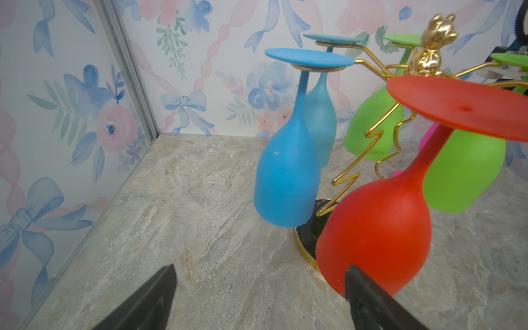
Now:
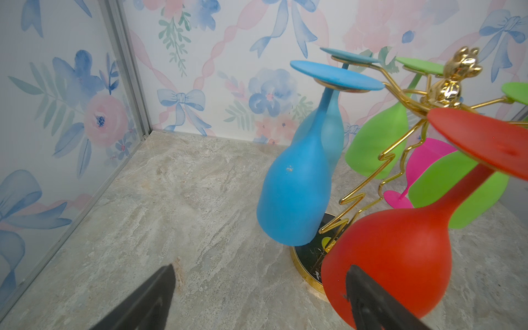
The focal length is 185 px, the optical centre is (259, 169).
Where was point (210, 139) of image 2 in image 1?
[213, 138]
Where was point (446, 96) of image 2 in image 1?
[426, 66]
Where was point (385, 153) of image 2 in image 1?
[371, 130]
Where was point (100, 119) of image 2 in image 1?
[110, 127]
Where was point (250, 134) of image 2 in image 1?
[253, 129]
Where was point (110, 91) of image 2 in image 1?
[118, 100]
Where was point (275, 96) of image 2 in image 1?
[274, 89]
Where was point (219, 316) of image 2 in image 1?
[227, 300]
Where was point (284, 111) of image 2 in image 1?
[284, 103]
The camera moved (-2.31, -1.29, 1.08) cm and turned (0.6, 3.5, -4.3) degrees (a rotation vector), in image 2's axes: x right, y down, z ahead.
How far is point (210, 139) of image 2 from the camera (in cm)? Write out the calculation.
In image 1: (213, 138)
Lens distortion: small
Corrected for the turn = (213, 138) rotated by (-0.6, -3.5, 4.3) degrees = (203, 136)
Parallax in x = 203 - 210 = -7 px, too small to triangulate
Depth ≈ 59.6 cm
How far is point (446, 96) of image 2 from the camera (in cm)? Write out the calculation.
In image 1: (426, 66)
Lens distortion: small, but non-square pixels can throw off triangulation
Depth ≈ 16.9 cm
